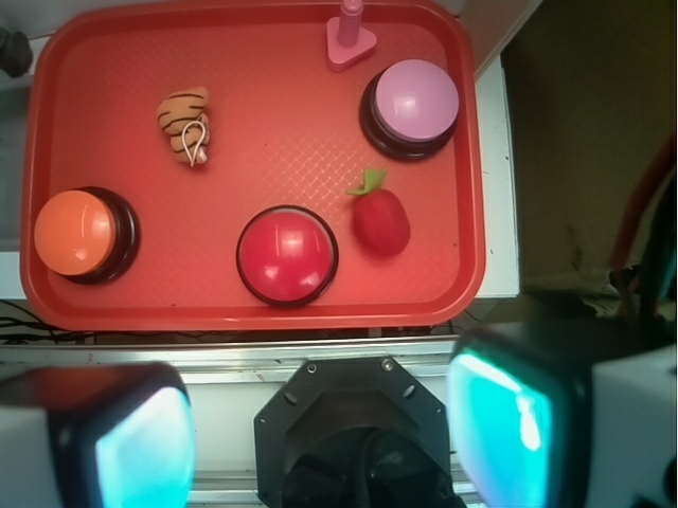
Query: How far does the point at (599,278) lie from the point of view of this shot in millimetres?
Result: about 294 mm
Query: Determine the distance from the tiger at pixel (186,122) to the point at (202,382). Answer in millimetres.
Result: about 213 mm
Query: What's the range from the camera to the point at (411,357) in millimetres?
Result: about 291 mm
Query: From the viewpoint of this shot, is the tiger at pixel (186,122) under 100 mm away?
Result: no
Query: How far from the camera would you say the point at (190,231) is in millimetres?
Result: about 300 mm
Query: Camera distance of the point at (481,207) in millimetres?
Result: about 304 mm
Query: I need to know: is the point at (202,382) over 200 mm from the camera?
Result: yes
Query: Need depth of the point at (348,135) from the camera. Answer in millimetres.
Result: about 311 mm
